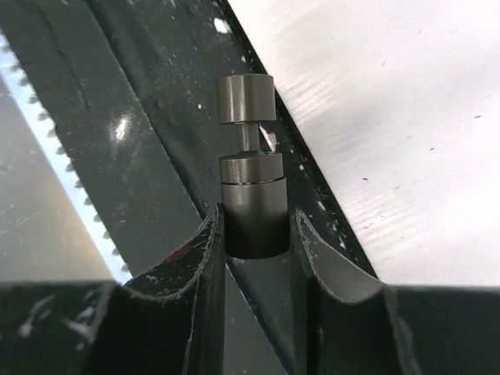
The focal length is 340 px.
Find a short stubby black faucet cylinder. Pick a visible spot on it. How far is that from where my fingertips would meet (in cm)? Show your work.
Where the fingertips would meet: pixel (262, 216), depth: about 14.9 cm
Short stubby black faucet cylinder: pixel (252, 176), depth: about 12.8 cm
Forward = object depth - fingertip depth = 12.8 - 14.9 = -2.1 cm
Right of the fingertips: about -0.3 cm
Down from the fingertips: about -1.8 cm
Distance = sqrt(forward^2 + right^2 + down^2) = sqrt((-2.1)^2 + (-0.3)^2 + (-1.8)^2) = 2.8 cm
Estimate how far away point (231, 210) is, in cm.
13.2
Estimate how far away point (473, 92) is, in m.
0.164
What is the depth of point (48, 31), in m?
0.182
